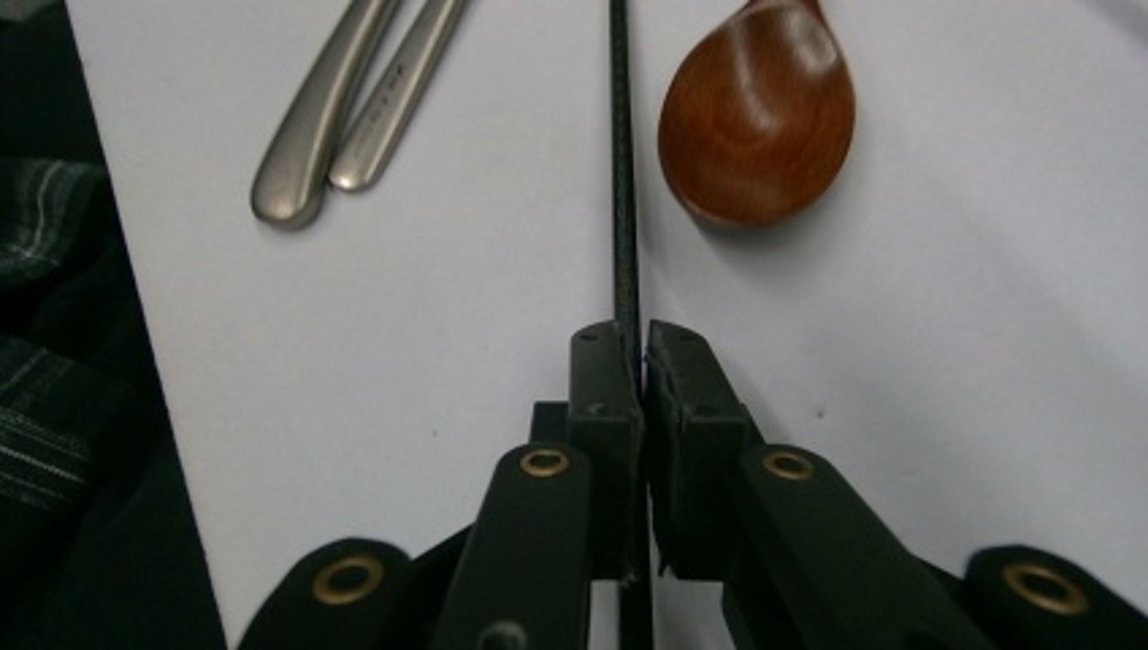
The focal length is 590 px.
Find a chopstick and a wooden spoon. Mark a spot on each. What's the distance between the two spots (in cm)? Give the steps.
Chopstick: pixel (624, 163), depth ~ 13.6 cm
Wooden spoon: pixel (759, 115), depth ~ 12.1 cm
Difference across the image ~ 2.7 cm
Depth difference = 13.6 - 12.1 = 1.5 cm
Distance = sqrt(difference across the image**2 + depth difference**2) = sqrt(2.7**2 + 1.5**2) = 3.1 cm
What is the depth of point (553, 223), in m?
0.135
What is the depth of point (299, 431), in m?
0.123
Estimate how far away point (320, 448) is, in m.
0.121
